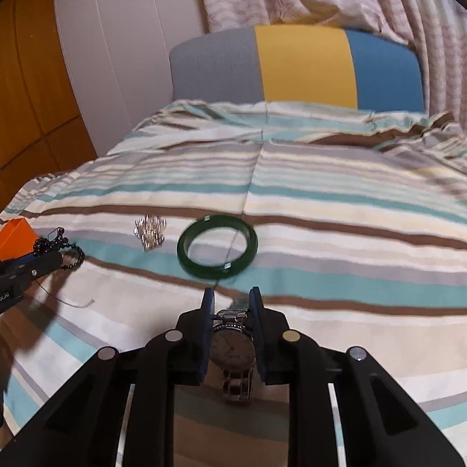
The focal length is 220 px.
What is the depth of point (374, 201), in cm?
21.0
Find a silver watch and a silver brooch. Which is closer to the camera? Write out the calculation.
Silver watch: pixel (232, 352), depth ~ 10.2 cm
Silver brooch: pixel (150, 227), depth ~ 23.0 cm
Compare the depths: 10.2 < 23.0
Closer: silver watch
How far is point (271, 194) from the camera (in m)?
0.242
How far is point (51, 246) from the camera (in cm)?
17.3
